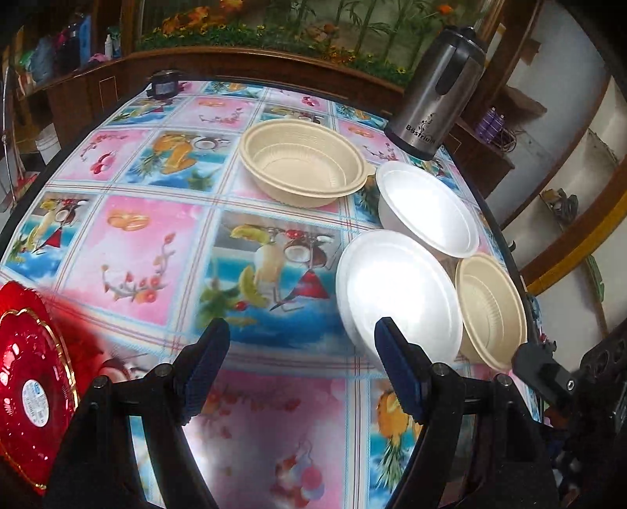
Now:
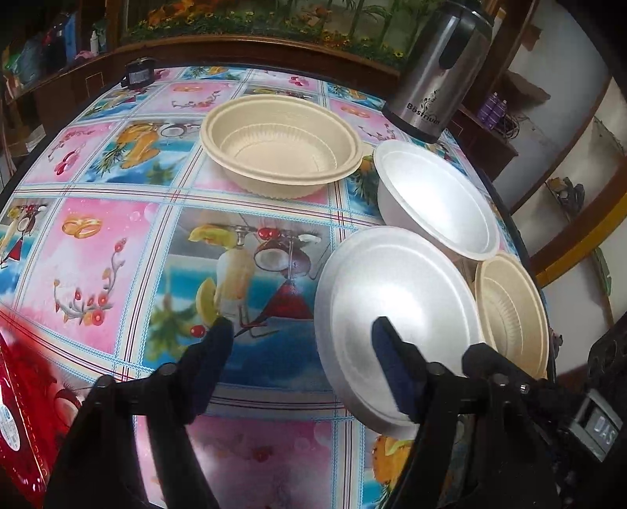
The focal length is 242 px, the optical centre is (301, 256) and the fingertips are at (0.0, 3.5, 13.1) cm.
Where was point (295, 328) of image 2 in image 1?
[316, 305]
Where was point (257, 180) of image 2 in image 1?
[285, 191]
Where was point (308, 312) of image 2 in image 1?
[326, 293]
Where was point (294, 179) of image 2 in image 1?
[313, 192]
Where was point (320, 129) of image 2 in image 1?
[333, 151]
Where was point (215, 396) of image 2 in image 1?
[254, 356]
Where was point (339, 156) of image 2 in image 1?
[349, 175]
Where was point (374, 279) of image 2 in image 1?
[375, 270]
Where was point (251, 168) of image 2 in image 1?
[280, 181]
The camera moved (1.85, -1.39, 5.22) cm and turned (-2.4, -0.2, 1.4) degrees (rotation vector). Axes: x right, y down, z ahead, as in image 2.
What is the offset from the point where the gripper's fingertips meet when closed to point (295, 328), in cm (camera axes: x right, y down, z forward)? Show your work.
Match in image 1: (316, 305)
Lens distortion: small
Without the rotation = (316, 305) rotated by (2.4, 0.2, -1.4) degrees = (318, 294)
Parallax in y = 294 - 328 = -34 px
Pixels from centre = 294 - 256 = 38 px
Depth = (focal length × move down - pixels from centre × move ahead) / parallax = (242 × (-1.39) - 38 × 5.22) / (-34) = (-336.38 - 198.36) / (-34) = -534.74 / (-34) = 15.7 cm
Right of the camera = (x - centre x) × depth / focal length = (295 - 301) × 15.7 / 242 = -0.4 cm
Down from the camera = (y - centre y) × depth / focal length = (328 - 256) × 15.7 / 242 = 4.7 cm
From the fingertips = (right, down, depth) - fingertips = (-0.4, 4.7, 15.7) - (0.0, 3.5, 13.1) = (-0.4, 1.2, 2.6) cm
Would closing now pinch that exact spot? no
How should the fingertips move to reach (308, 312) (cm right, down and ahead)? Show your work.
Match in image 1: (326, 293)
Lens distortion: small
Without the rotation = (326, 293) rotated by (2.4, 0.2, -1.4) degrees = (327, 282)
Parallax in y = 282 - 312 = -30 px
Pixels from centre = 282 - 256 = 26 px
Depth = (focal length × move down - pixels from centre × move ahead) / parallax = (242 × (-1.39) - 26 × 5.22) / (-30) = (-336.38 - 135.72) / (-30) = -472.1 / (-30) = 15.7 cm
Right of the camera = (x - centre x) × depth / focal length = (308 - 301) × 15.7 / 242 = 0.5 cm
Down from the camera = (y - centre y) × depth / focal length = (312 - 256) × 15.7 / 242 = 3.6 cm
From the fingertips = (right, down, depth) - fingertips = (0.5, 3.6, 15.7) - (0.0, 3.5, 13.1) = (0.5, 0.1, 2.6) cm
Would closing now pinch that exact spot? no
